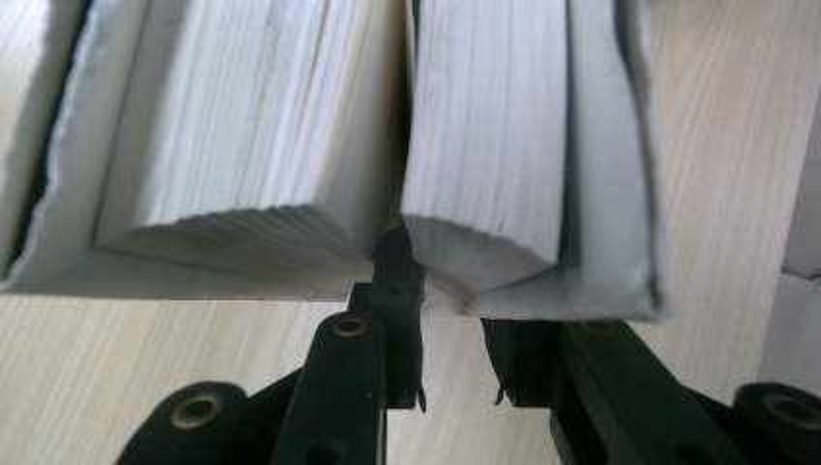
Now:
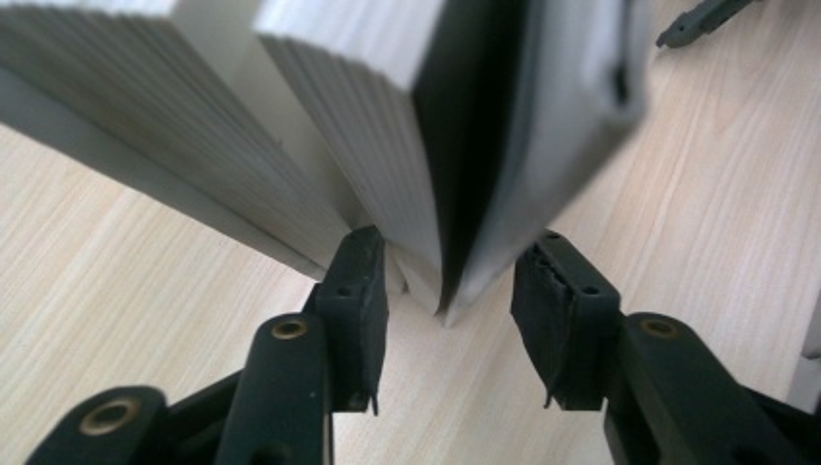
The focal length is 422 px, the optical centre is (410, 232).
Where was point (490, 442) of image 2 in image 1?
[492, 418]
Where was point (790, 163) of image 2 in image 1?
[750, 101]
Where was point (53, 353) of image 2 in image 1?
[90, 399]
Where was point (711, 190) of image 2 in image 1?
[674, 143]
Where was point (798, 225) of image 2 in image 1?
[763, 163]
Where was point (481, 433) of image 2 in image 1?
[482, 411]
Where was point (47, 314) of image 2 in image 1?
[77, 365]
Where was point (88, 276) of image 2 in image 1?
[105, 325]
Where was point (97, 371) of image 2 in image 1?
[131, 408]
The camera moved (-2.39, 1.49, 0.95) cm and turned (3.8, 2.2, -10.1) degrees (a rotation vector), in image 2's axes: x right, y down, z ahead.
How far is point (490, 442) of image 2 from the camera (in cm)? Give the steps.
Same point in image 1: (492, 418)
Lens distortion: small
Corrected for the turn = (492, 418) rotated by (-3.8, -2.2, 10.1) degrees = (441, 462)
Shift in x = 441 - 490 = -49 px
Pixels from centre = 441 - 410 = 31 px
Depth = (focal length × move right - pixels from centre × move ahead) / shift = (422 × (-2.39) - 31 × 0.95) / (-49) = (-1008.58 - 29.45) / (-49) = -1038.03 / (-49) = 21.2 cm
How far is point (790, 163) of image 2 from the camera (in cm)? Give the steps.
Same point in image 1: (750, 101)
Lens distortion: small
Corrected for the turn = (750, 101) rotated by (-3.8, -2.2, 10.1) degrees = (734, 192)
Shift in x = 734 - 790 = -56 px
Pixels from centre = 734 - 410 = 324 px
Depth = (focal length × move right - pixels from centre × move ahead) / shift = (422 × (-2.39) - 324 × 0.95) / (-56) = (-1008.58 - 307.8) / (-56) = -1316.38 / (-56) = 23.5 cm
